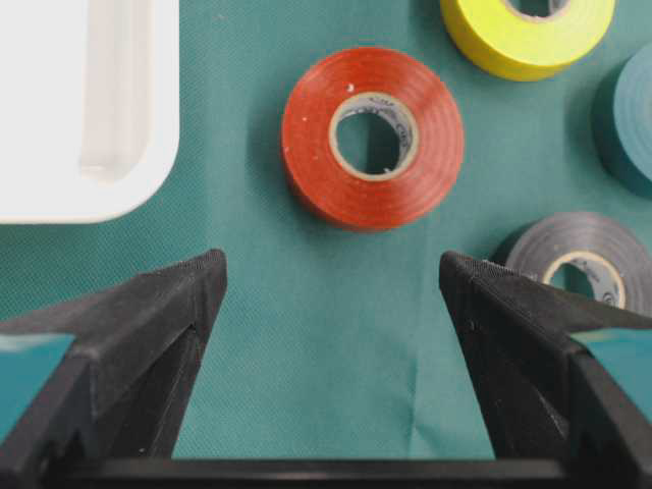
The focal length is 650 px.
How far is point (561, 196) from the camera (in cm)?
28.6
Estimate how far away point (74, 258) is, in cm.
25.3
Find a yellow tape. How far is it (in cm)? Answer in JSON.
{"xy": [517, 46], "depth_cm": 27.1}
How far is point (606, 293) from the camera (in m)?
0.272
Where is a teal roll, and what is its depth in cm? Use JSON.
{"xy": [623, 101], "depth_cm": 27.7}
